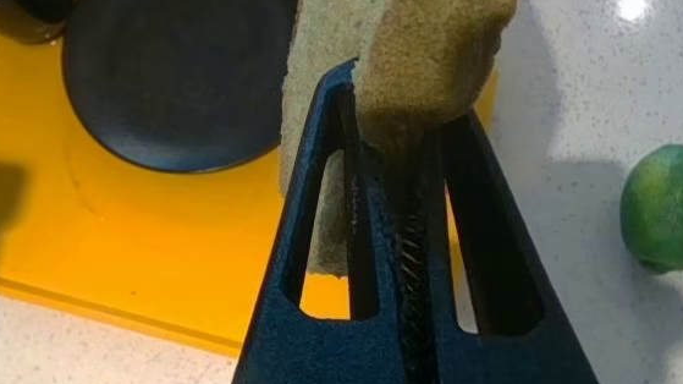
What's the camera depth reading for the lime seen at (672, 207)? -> ~50.8 cm
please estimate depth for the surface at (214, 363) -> ~55.1 cm
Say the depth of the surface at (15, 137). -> ~59.3 cm
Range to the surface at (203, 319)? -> ~55.5 cm
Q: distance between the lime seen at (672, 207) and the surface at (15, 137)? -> ~47.2 cm
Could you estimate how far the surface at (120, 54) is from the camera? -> ~58.7 cm
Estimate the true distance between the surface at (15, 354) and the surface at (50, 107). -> ~18.5 cm
